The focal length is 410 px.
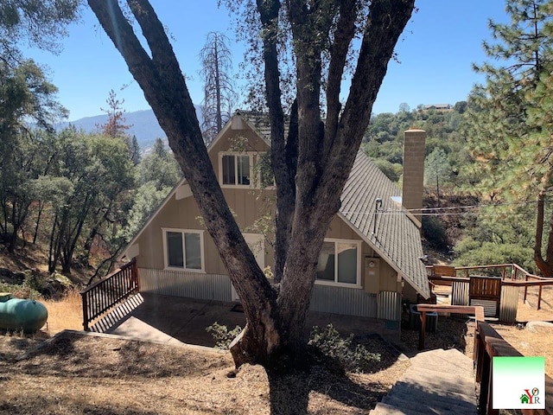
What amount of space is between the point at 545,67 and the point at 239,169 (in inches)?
303

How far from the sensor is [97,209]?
23172 millimetres

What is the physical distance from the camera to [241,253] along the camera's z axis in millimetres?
5664

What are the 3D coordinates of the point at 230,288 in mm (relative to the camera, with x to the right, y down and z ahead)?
(-1285, 2246, 11484)

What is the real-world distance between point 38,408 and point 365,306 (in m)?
7.64

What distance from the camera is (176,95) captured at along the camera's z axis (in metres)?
5.33

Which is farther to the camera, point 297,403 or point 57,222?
point 57,222

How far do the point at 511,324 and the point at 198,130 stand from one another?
985cm

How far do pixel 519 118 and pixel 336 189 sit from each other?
490 inches

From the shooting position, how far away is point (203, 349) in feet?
23.3

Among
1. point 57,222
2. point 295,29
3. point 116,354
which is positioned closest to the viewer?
point 295,29

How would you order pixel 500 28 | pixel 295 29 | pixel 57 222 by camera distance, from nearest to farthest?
1. pixel 295 29
2. pixel 500 28
3. pixel 57 222

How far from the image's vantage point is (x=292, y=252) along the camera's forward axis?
5.61 metres

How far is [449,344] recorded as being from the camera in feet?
31.4

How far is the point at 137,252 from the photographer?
1195 cm

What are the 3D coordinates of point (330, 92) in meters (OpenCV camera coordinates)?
(0.65, -1.40, 5.00)

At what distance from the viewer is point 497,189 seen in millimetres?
10398

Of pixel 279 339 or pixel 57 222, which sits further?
pixel 57 222

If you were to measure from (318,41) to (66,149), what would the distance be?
65.5 ft

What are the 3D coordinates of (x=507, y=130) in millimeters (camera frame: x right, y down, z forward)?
(7820, -2616, 13977)

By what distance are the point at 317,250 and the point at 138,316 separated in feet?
23.2

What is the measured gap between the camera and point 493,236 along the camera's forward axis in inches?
850

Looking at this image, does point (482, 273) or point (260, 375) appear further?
point (482, 273)
